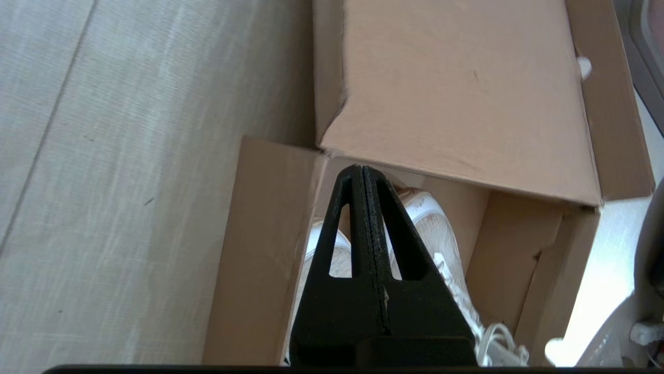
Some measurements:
The distance from the shoes located at (x=441, y=228) to the point at (x=212, y=157) is 18.1cm.
Checking the shoes located at (x=441, y=228) against the point at (x=80, y=248), the one with less depth is the point at (x=80, y=248).
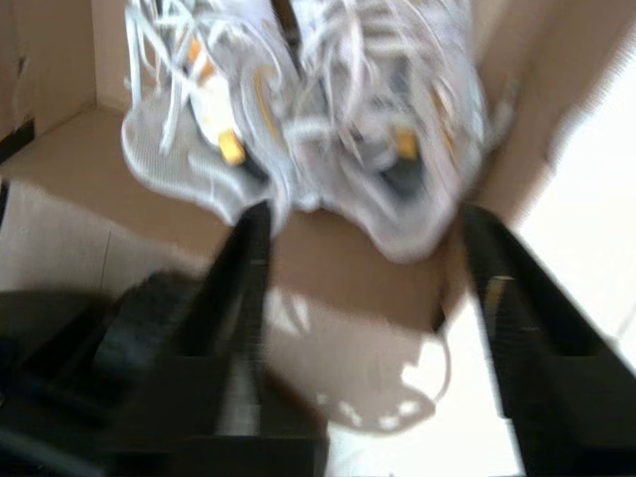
The distance from the point at (x=448, y=168) to the point at (x=90, y=12) is 28.7cm.
Checking the point at (x=448, y=168) against the point at (x=56, y=302), the one with less depth is the point at (x=448, y=168).
